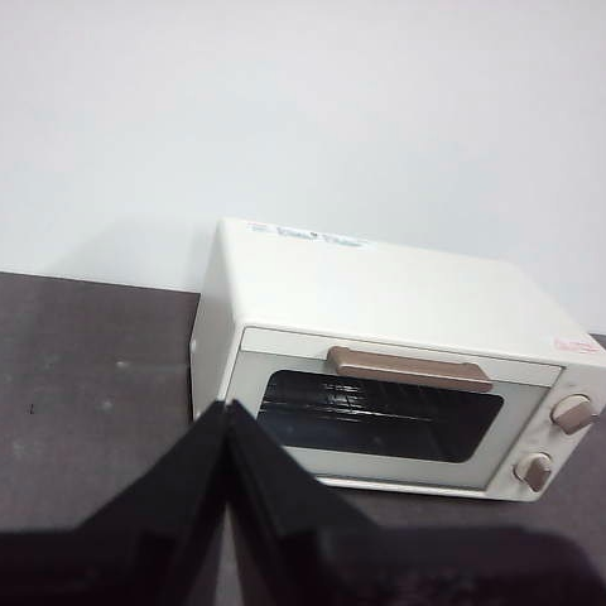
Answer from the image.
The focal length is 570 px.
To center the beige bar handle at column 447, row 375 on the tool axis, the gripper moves 17.7cm right and 14.5cm down.
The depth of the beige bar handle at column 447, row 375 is 46.2cm.
